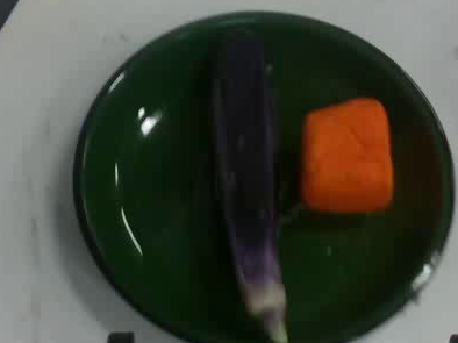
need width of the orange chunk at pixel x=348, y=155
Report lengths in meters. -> 0.049
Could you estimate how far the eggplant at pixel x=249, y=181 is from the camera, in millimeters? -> 396
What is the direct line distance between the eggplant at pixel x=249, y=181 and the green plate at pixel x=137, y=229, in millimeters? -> 76
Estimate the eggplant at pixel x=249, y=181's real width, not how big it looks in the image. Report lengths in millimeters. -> 32
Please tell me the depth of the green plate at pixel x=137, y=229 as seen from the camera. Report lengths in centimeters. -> 42.7
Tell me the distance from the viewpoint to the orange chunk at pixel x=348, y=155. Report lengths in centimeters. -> 39.2
